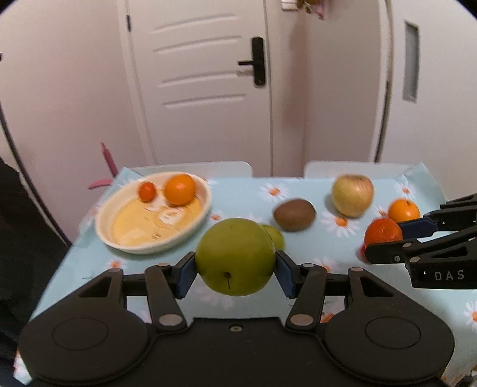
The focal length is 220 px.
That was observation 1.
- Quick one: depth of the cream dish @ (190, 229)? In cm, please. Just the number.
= 28.7
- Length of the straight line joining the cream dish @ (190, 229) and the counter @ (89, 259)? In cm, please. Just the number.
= 17.7
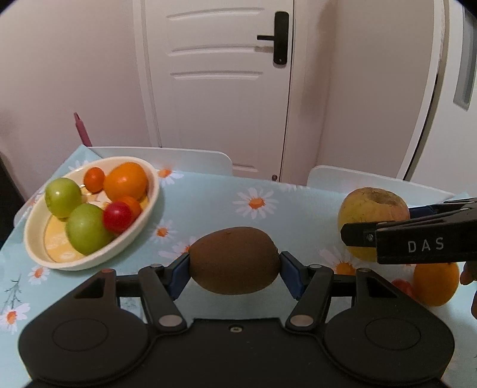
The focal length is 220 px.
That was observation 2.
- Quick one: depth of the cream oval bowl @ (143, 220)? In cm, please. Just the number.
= 20.4
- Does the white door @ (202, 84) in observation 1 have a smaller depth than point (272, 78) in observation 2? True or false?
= false
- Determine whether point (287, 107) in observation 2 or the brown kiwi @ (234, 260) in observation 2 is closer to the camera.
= brown kiwi @ (234, 260) in observation 2
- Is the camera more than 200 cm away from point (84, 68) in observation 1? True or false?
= false
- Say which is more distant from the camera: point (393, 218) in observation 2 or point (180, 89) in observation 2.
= point (180, 89) in observation 2
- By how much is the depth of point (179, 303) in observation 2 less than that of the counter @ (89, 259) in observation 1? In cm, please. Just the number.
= 11.1
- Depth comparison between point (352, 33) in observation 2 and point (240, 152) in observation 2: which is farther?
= point (240, 152) in observation 2
